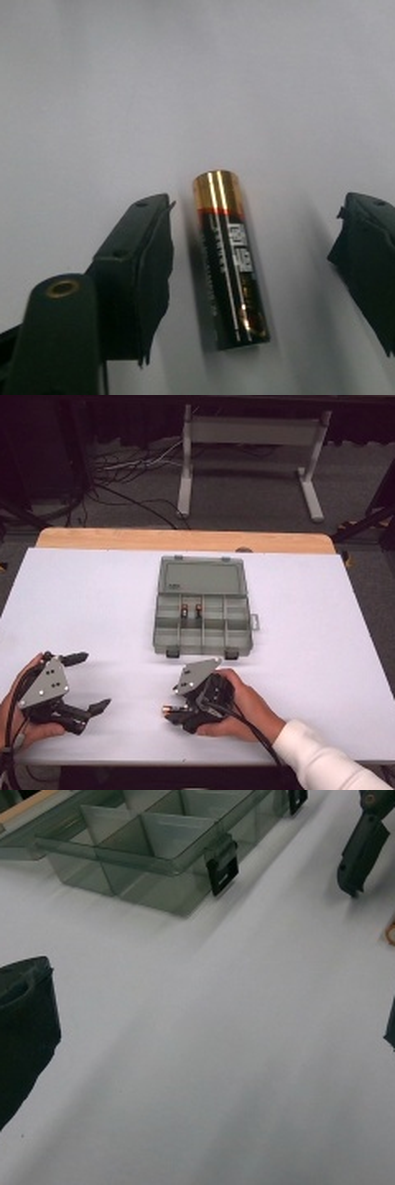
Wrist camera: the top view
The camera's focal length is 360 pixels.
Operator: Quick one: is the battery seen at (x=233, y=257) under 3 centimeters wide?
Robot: yes
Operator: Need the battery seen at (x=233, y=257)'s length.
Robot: 4.8 centimeters
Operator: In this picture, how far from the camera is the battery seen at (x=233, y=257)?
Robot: 9.5 centimeters
